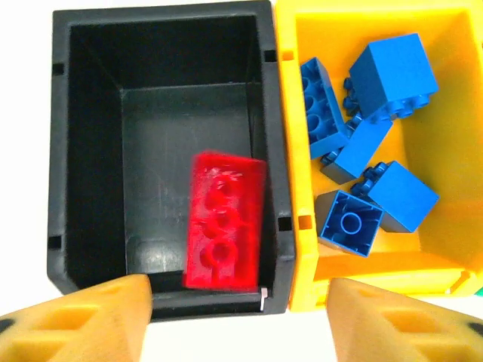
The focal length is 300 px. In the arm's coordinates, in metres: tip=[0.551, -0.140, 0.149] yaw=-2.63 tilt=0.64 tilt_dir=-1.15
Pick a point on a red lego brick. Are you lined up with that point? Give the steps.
Red lego brick: pixel (227, 181)
Where the gripper would land if lowered straight down: (230, 270)
Gap right in the image ≈ -0.002 m
Gap up in the image ≈ 0.047 m
Image right, in the arm's axes = (cos(yaw), sin(yaw)) = (cos(-2.63), sin(-2.63)) = (-0.872, -0.490)
Image up, in the arm's axes = (-sin(yaw), cos(yaw)) = (0.490, -0.872)
Move = gap right × image right + gap up × image up = -0.002 × (-0.872, -0.490) + 0.047 × (0.490, -0.872) = (0.025, -0.040) m
New position = tip + move = (0.551, -0.140) + (0.025, -0.040) = (0.576, -0.180) m
Length of the move = √(0.025² + (-0.040)²) = 0.047 m
Lined up (within 0.02 m)? 0.047 ≥ 0.02, so no
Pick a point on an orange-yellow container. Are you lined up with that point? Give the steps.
Orange-yellow container: pixel (436, 260)
Where the gripper would land if lowered straight down: (230, 270)
Gap right in the image ≈ 0.138 m
Gap up in the image ≈ 0.002 m
Image right, in the arm's axes = (cos(yaw), sin(yaw)) = (cos(-2.63), sin(-2.63)) = (-0.872, -0.490)
Image up, in the arm's axes = (-sin(yaw), cos(yaw)) = (0.490, -0.872)
Move = gap right × image right + gap up × image up = 0.138 × (-0.872, -0.490) + 0.002 × (0.490, -0.872) = (-0.119, -0.069) m
New position = tip + move = (0.551, -0.140) + (-0.119, -0.069) = (0.432, -0.209) m
Length of the move = √((-0.119)² + (-0.069)²) = 0.138 m
Lined up (within 0.02 m)? 0.138 ≥ 0.02, so no
